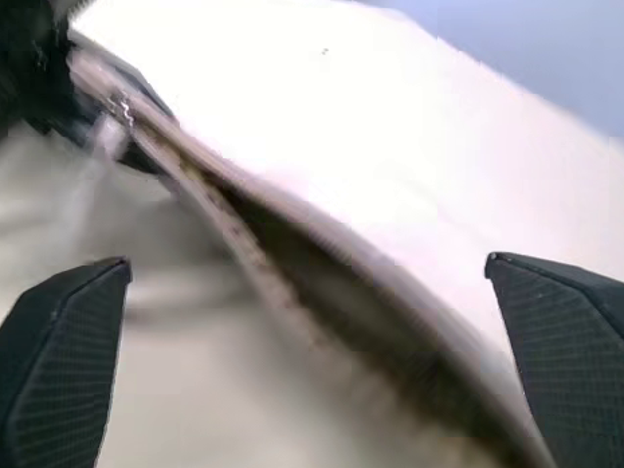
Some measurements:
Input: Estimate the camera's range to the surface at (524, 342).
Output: approx. 3.7 inches
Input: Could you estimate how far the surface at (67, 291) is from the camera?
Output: approx. 2.9 inches
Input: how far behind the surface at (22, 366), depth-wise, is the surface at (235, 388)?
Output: approx. 5.2 inches
